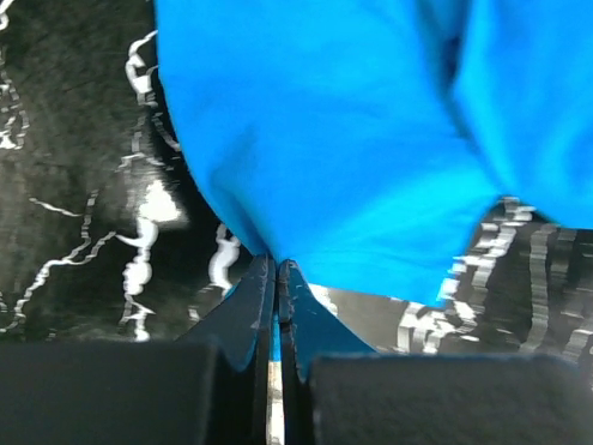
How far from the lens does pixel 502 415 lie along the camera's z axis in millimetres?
32

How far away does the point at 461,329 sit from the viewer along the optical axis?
10.04 inches

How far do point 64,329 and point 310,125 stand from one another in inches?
4.81

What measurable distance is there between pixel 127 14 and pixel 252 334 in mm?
132

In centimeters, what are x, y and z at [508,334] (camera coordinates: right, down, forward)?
(12.2, 6.4, 27.3)

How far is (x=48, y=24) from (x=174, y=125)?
0.052 meters

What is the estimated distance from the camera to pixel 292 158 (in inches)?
7.35

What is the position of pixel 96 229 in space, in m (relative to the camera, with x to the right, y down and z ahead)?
(-0.072, 0.003, 0.166)

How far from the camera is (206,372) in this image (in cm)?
3.6

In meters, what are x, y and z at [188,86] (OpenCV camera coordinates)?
(-0.041, -0.051, 0.173)

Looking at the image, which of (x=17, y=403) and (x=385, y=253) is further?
(x=385, y=253)

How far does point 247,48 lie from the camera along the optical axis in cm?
18.3

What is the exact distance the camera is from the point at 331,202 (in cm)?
19.1

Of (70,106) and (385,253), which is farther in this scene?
(385,253)

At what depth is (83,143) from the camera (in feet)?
0.527

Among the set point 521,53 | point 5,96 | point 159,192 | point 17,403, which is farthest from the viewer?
point 521,53

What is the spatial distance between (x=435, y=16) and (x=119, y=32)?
0.457ft

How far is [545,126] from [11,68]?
0.763 feet

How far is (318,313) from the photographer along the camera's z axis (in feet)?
0.317

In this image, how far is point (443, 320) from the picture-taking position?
248mm

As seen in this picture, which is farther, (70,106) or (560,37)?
(560,37)

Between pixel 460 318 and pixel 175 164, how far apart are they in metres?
0.171

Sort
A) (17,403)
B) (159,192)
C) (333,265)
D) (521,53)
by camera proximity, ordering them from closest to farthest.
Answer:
(17,403)
(159,192)
(333,265)
(521,53)
